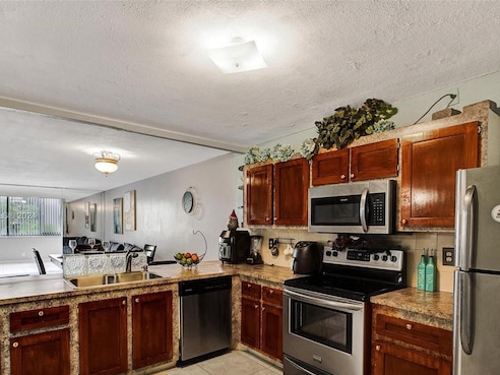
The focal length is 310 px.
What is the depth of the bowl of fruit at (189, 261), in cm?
355.9
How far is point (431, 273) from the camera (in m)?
2.361
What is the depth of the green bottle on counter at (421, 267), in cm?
240.8
